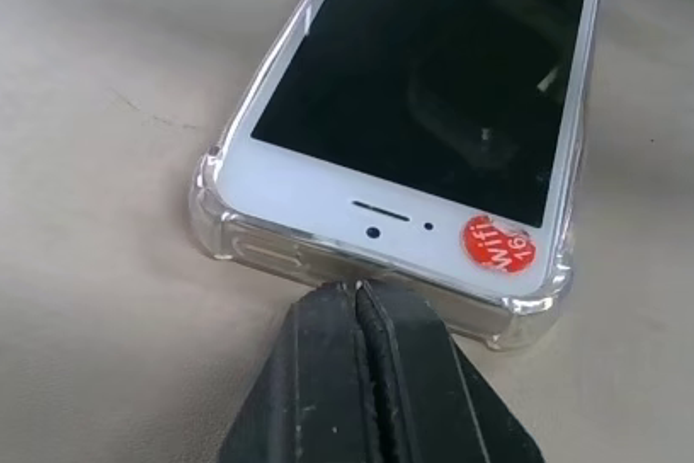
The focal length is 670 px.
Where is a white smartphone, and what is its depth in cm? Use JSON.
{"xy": [405, 126], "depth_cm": 11.9}
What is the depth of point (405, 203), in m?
0.110
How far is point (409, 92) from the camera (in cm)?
12.4
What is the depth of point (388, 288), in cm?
9.8
